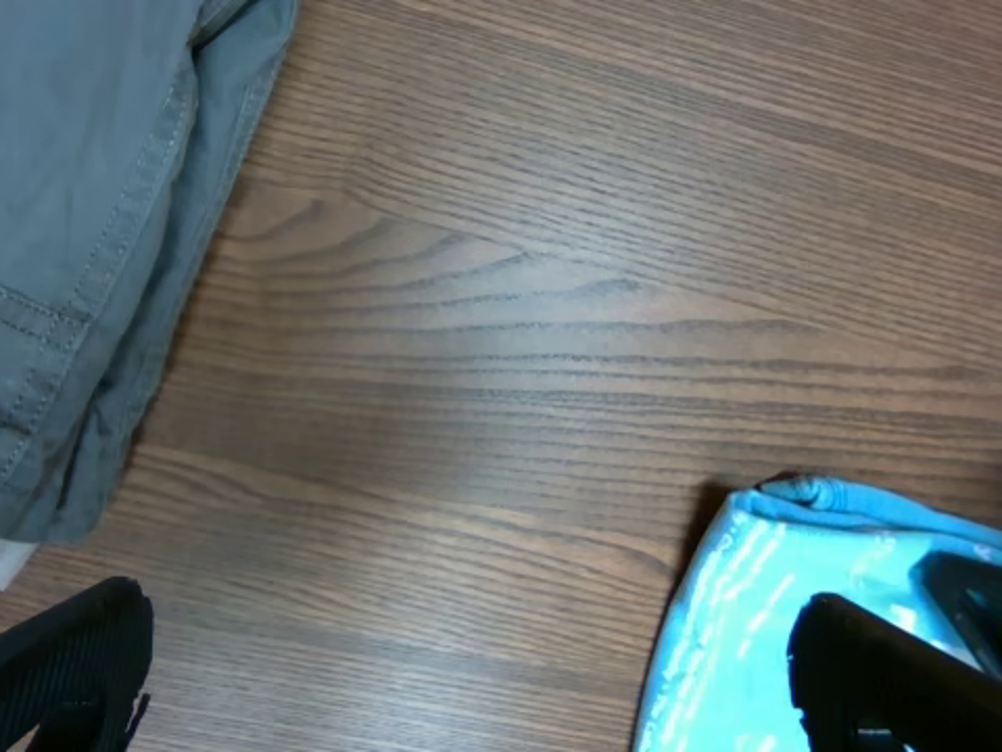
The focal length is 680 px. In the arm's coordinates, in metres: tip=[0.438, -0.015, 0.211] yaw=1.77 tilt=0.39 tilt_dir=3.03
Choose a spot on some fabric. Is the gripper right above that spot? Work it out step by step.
Fabric: at (30, 128)
Going straight down, the gripper lands at: (413, 411)
Gap right in the picture: about -0.116 m
Gap up in the picture: about 0.096 m
Picture right, in the arm's axes = (cos(yaw), sin(yaw)) = (cos(1.77), sin(1.77)) = (-0.198, 0.980)
Picture up, in the arm's axes = (-sin(yaw), cos(yaw)) = (-0.980, -0.198)
Move = gap right * picture right + gap up * picture up = -0.116 * (-0.198, 0.980) + 0.096 * (-0.980, -0.198) = (-0.071, -0.133) m
Target = tip + move = (0.438, -0.015) + (-0.071, -0.133) = (0.367, -0.148) m
Distance to move = sqrt((-0.071)^2 + (-0.133)^2) = 0.151 m
Lined up (within 0.02 m)? 0.151 >= 0.02, so no
